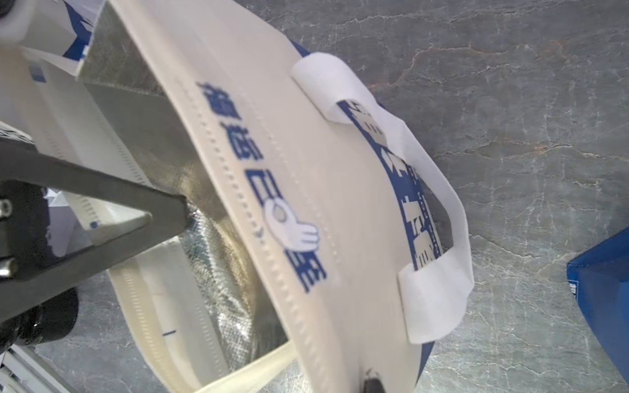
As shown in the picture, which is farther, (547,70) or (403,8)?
(403,8)

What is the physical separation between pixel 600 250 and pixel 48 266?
0.37m

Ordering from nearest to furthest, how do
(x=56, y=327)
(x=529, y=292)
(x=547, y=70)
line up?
(x=529, y=292) → (x=547, y=70) → (x=56, y=327)

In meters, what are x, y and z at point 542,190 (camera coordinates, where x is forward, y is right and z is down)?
(0.301, 0.222, -0.005)

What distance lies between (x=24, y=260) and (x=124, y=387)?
470 millimetres

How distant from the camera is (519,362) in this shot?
0.944 ft

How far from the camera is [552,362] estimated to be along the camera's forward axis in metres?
0.28

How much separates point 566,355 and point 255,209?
339mm

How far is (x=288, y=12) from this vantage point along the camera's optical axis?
47.2cm

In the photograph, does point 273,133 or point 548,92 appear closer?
point 273,133

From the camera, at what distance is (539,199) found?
30.1 cm

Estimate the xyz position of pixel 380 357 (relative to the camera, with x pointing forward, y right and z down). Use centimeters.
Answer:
(10.0, 2.1, 4.6)

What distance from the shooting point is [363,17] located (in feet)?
1.37

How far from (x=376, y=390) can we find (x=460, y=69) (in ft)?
1.16

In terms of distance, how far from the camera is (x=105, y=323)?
21.36 inches

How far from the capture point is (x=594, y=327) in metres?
0.24

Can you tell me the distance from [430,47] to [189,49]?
0.35 m

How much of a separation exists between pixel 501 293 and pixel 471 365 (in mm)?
72

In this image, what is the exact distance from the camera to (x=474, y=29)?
1.163ft

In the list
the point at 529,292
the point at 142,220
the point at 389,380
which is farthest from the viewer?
the point at 529,292

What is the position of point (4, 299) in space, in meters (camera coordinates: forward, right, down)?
(0.126, -0.105, 0.034)

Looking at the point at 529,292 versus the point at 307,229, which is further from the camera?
the point at 529,292

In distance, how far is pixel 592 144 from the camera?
0.29 metres
